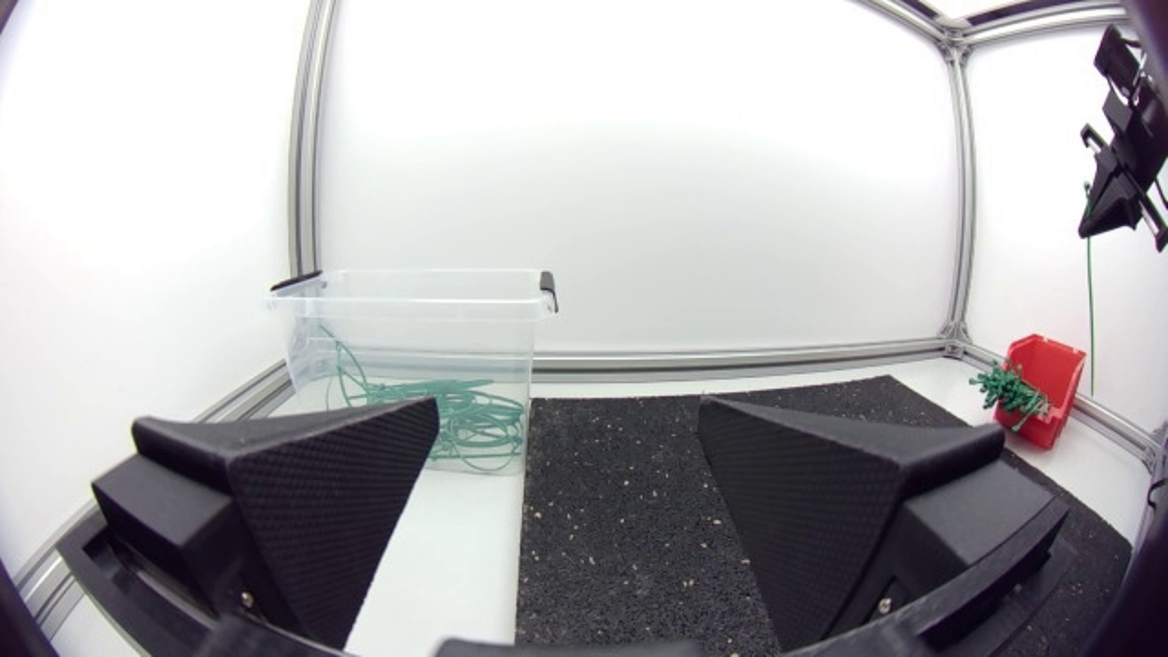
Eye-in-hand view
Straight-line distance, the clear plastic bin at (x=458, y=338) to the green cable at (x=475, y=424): 9 cm.
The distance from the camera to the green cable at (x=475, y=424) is 36 cm.
